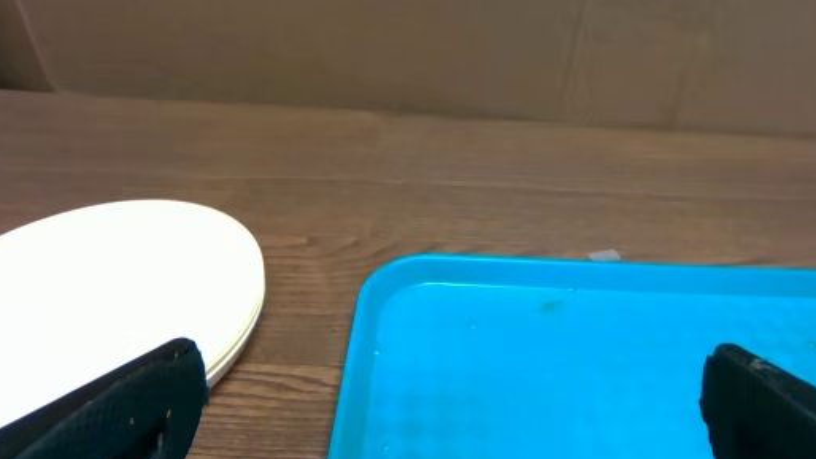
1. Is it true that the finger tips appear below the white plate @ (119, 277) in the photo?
Yes.
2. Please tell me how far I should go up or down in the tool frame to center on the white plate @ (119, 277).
It's 13.1 cm down.
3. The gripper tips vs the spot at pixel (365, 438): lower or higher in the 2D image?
The gripper tips are higher in the 2D image.
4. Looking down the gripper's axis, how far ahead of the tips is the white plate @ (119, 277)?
It's 20.5 cm.
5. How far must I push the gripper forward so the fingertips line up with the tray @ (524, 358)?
15.9 cm along the approach axis.
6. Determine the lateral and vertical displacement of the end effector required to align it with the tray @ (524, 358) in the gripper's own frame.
Move 4.2 cm right and 15.6 cm down.
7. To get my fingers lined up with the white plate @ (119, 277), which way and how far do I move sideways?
My estimate is 22.1 cm left.
